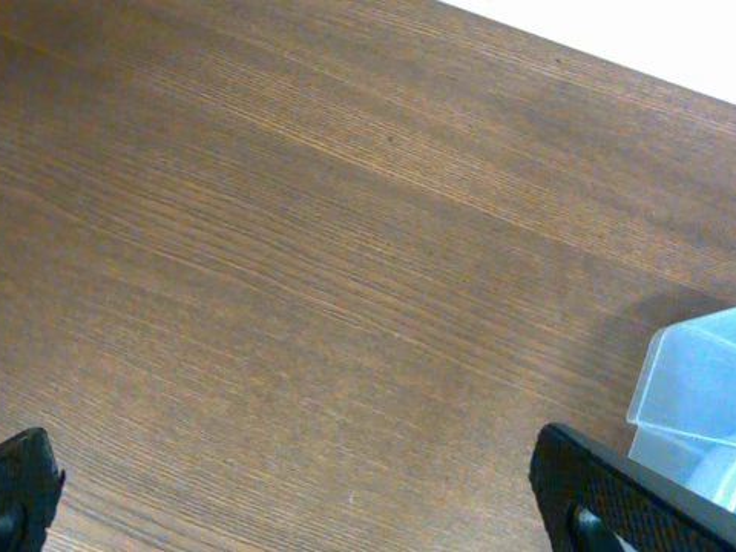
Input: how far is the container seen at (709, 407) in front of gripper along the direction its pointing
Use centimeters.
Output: Approx. 16.9 cm.
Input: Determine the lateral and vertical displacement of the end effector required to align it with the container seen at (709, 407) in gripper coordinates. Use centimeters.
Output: Right by 25.4 cm / down by 13.5 cm.
